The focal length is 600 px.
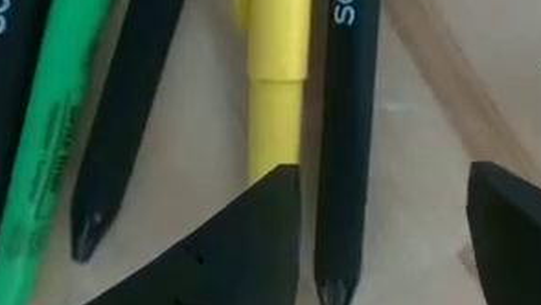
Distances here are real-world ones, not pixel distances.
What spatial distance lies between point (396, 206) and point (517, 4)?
4.8cm

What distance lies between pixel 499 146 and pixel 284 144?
44 mm

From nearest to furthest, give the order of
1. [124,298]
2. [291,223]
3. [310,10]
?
[124,298] → [291,223] → [310,10]

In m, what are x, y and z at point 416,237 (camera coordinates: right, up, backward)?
(0.031, -0.018, -0.126)

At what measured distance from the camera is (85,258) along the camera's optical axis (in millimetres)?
133

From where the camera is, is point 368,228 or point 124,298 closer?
point 124,298

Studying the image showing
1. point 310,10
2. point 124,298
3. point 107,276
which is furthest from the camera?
point 107,276

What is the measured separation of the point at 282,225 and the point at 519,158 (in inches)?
2.39

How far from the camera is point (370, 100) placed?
0.116 m

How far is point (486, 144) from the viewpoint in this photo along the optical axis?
0.120 meters

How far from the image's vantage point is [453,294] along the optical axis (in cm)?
12.8

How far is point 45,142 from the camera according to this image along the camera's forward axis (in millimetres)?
124

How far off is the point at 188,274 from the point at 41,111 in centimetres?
6.8

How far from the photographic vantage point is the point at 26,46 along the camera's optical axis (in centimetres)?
12.1

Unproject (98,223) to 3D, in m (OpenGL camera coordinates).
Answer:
(-0.035, -0.014, -0.130)

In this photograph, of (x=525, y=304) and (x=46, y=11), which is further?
(x=46, y=11)

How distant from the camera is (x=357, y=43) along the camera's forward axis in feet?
0.366

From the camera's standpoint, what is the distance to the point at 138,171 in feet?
0.430

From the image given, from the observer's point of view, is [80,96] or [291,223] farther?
[80,96]

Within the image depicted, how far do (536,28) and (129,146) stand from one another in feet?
0.279

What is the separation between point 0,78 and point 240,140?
0.048 m

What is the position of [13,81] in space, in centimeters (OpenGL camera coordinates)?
(-5.0, 1.4, -12.3)

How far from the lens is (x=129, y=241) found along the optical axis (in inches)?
5.31
